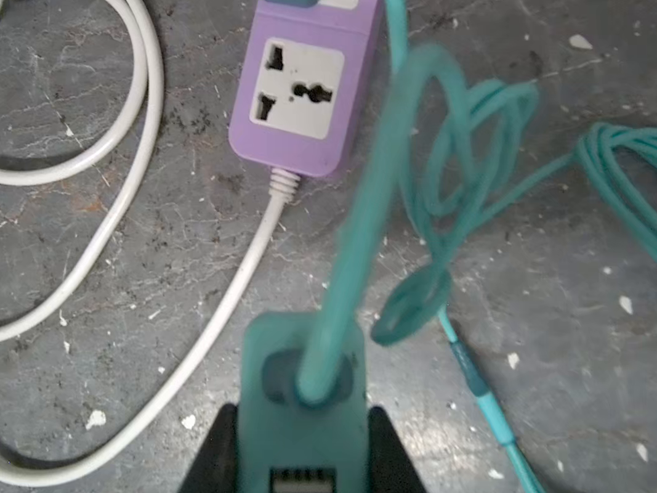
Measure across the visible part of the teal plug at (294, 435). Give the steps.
Physical span ≈ 2.5 cm
Edges: (236, 435), (367, 435)
Span in the image = 367 − 236 = 131 px
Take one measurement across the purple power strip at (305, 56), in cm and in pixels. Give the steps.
Physical span ≈ 5.1 cm
Edges: (248, 43), (367, 72)
Span in the image = √((367 − 248)² + (72 − 43)²) = 122 px
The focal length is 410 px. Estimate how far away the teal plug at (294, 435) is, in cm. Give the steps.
Distance = focal length × physical span ÷ span in the image = 410 × 2.5 ÷ 131 = 7.8 cm
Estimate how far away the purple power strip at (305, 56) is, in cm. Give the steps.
Distance = focal length × physical span ÷ span in the image = 410 × 5.1 ÷ 122 = 17.1 cm
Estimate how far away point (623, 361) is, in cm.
17.3
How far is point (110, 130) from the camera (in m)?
0.207
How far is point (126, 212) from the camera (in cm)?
21.5
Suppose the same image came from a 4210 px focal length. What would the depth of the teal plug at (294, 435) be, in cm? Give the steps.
Distance = focal length × physical span ÷ span in the image = 4210 × 2.5 ÷ 131 = 80.3 cm
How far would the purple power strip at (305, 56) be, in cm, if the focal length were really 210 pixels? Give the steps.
Distance = focal length × physical span ÷ span in the image = 210 × 5.1 ÷ 122 = 8.8 cm
